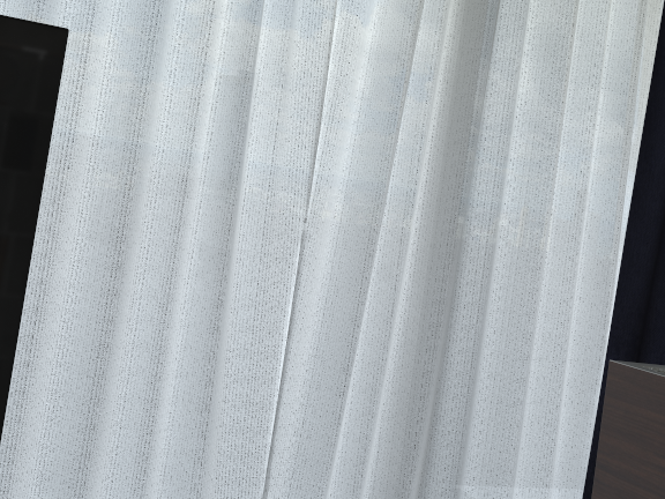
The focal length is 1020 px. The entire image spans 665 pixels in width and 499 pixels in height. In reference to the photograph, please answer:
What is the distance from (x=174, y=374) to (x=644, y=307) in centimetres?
129

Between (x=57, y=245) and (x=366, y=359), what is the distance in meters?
0.82

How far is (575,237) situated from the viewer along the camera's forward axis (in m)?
2.77

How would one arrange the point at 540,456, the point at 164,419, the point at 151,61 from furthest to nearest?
the point at 540,456 → the point at 164,419 → the point at 151,61

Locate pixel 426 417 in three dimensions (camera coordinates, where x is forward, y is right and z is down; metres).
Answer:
(2.61, 0.24, 0.42)

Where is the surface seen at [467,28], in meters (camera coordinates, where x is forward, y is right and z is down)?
(2.61, 0.35, -0.57)

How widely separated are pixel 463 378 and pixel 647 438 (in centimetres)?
86

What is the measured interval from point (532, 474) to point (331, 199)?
0.95 meters

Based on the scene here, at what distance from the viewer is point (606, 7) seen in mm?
2743

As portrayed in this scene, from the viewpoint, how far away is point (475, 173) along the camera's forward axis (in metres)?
2.67

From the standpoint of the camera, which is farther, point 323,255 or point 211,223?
point 323,255

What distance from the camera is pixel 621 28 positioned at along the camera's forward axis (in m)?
2.79

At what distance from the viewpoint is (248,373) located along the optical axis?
8.03ft

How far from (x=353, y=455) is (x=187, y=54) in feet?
3.47

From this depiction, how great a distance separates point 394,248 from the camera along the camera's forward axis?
2567 millimetres

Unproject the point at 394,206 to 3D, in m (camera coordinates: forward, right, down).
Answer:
(2.58, 0.16, -0.11)

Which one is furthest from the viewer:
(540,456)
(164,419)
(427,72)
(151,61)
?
(540,456)

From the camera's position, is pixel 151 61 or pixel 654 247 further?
pixel 654 247

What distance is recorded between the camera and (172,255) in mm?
2327

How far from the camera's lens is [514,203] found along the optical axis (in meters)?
2.73

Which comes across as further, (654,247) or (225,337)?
(654,247)

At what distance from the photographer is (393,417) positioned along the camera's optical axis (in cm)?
263

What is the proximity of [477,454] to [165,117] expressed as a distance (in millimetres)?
1211
